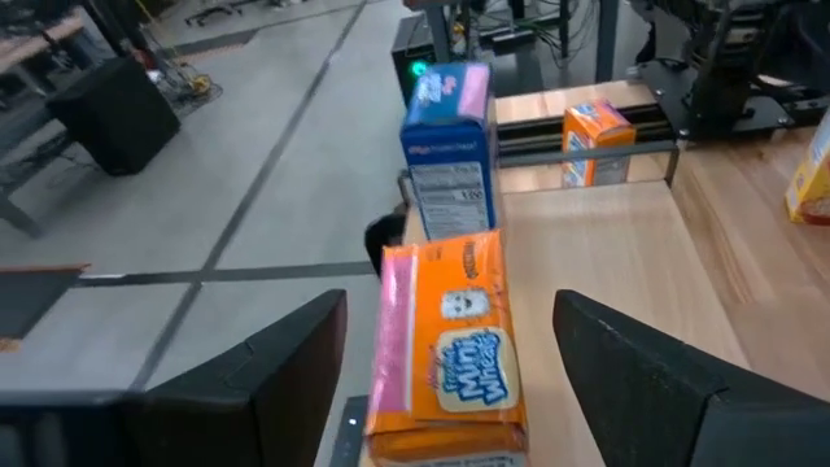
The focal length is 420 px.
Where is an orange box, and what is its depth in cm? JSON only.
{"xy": [445, 420], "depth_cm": 10.2}
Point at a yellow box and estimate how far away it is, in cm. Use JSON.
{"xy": [808, 192], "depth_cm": 40.4}
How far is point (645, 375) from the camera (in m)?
0.07
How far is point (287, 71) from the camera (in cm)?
353.7
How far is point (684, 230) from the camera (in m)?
0.28
